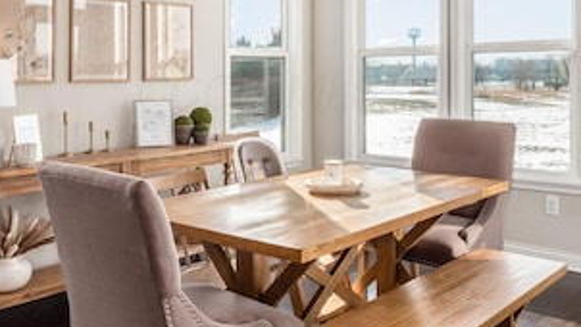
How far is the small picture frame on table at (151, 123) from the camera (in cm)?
418.0
